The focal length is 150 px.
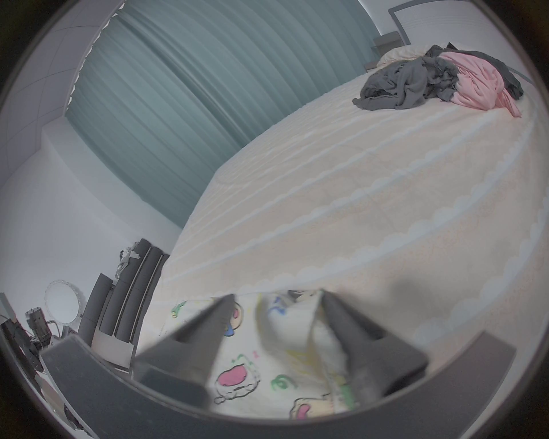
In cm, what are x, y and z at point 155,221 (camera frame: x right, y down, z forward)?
(-162.5, 1.5, 169.6)

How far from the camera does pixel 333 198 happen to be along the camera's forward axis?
187mm

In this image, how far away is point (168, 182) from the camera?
61.41 inches

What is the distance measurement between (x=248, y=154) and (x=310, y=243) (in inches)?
28.93

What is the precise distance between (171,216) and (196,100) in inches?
61.86

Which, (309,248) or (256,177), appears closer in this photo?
(309,248)

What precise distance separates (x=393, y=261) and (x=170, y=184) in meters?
2.09

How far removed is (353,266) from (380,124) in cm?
28.8

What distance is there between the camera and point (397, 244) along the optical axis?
0.343ft

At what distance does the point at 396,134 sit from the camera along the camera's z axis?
17.9cm

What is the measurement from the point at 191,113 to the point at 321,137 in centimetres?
142.9

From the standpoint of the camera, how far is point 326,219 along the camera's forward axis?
17.3cm

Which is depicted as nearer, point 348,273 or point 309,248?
point 348,273

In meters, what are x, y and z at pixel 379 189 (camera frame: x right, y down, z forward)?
(0.124, -0.036, 0.148)

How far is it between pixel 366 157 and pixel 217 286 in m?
0.31

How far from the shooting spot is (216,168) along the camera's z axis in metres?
1.51

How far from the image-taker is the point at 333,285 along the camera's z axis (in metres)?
0.12

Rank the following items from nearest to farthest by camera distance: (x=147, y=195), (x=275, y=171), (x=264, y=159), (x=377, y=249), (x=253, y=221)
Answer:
(x=377, y=249) < (x=253, y=221) < (x=275, y=171) < (x=264, y=159) < (x=147, y=195)

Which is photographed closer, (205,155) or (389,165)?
(389,165)

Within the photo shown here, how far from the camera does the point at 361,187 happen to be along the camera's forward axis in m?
0.17

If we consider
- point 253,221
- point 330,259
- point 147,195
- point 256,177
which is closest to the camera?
point 330,259

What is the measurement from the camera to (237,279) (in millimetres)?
201

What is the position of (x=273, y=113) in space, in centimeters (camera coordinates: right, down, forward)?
(-0.6, -96.1, 115.1)
